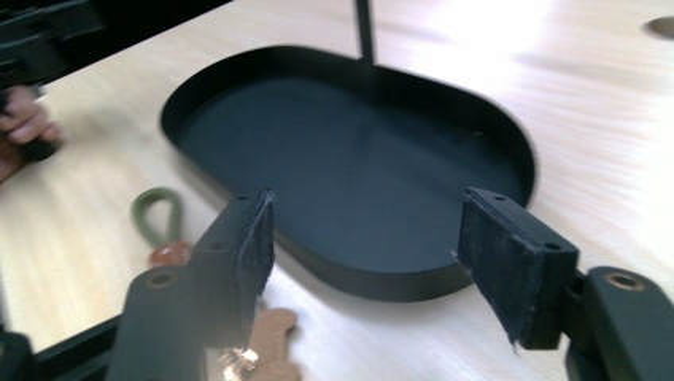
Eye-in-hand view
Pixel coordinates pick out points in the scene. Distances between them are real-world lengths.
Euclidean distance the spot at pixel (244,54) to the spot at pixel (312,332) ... 27.1 centimeters.
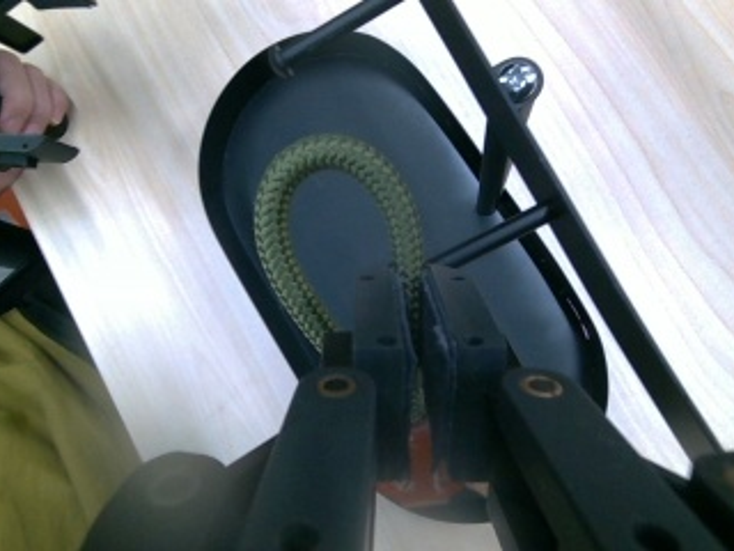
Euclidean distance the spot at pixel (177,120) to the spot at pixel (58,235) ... 12.1 centimeters.
